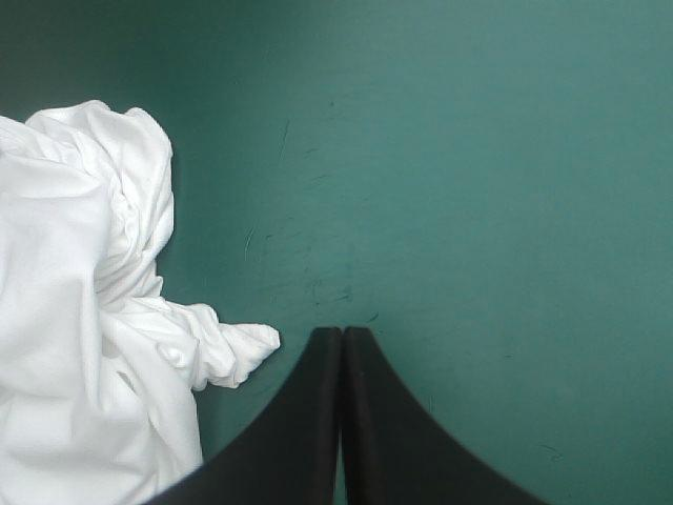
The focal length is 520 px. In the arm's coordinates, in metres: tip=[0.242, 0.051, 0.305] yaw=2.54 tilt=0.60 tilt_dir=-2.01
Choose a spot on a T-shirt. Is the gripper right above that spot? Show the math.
T-shirt: pixel (74, 317)
Spot straight below the gripper: (373, 355)
Offset right in the image ≈ -0.173 m
Offset up in the image ≈ 0.021 m
Image right, in the arm's axes = (cos(yaw), sin(yaw)) = (cos(2.54), sin(2.54)) = (-0.824, 0.566)
Image up, in the arm's axes = (-sin(yaw), cos(yaw)) = (-0.566, -0.824)
Move = offset right × image right + offset up × image up = -0.173 × (-0.824, 0.566) + 0.021 × (-0.566, -0.824) = (0.131, -0.115) m
Goal = tip + move = (0.242, 0.051) + (0.131, -0.115) = (0.373, -0.064) m
Length of the move = √(0.131² + (-0.115)²) = 0.174 m
Lined up (within 0.02 m)? 0.174 ≥ 0.02, so no
